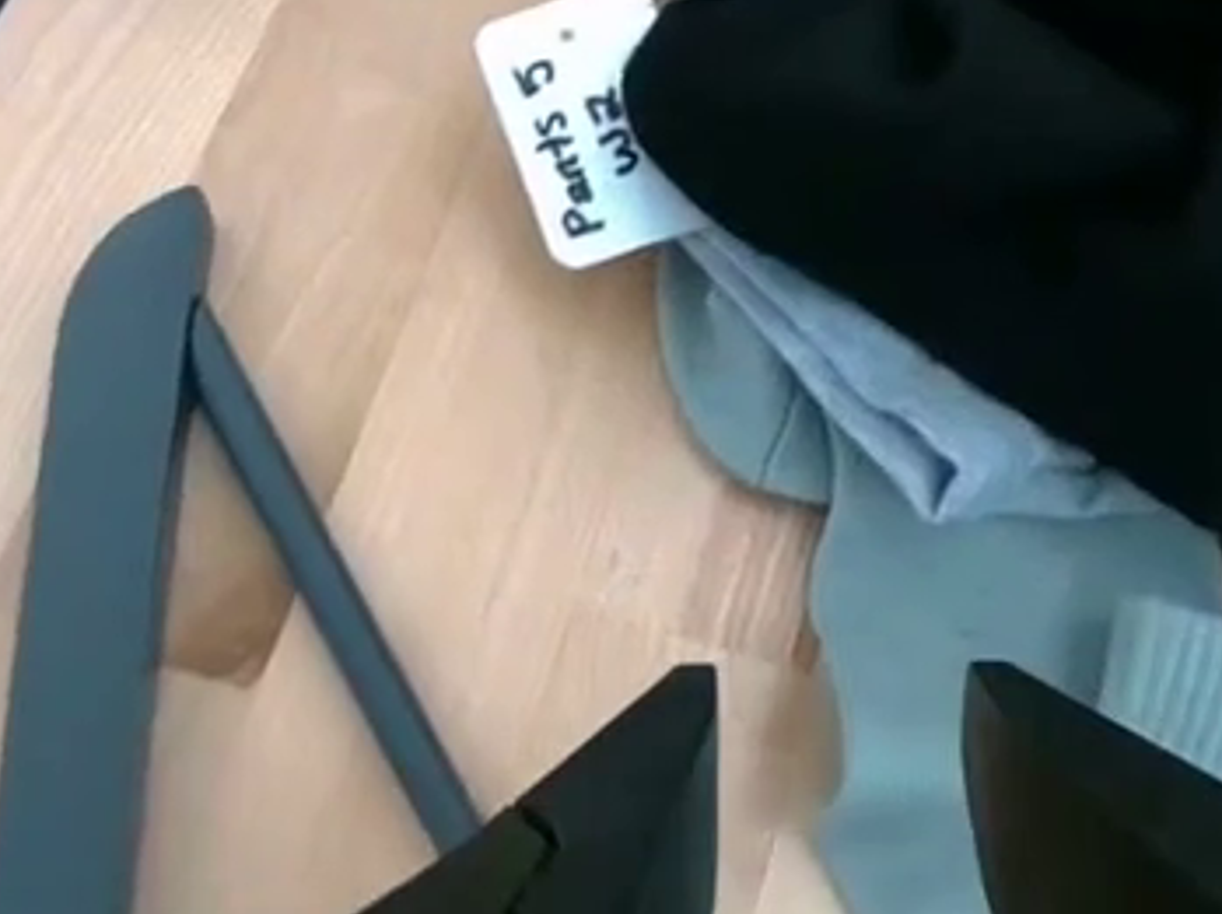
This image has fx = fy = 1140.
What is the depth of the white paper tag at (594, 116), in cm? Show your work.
Real size ≈ 5.0 cm
Edge pixels: (556, 1), (638, 247)
Size in the image = sqrt((638 - 556)^2 + (247 - 1)^2) = 259 px
Depth = focal length * real size / size in the image = 1140 * 5.0 / 259 = 22.0 cm
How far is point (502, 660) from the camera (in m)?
0.205
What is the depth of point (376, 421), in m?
0.212
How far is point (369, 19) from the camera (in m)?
0.235
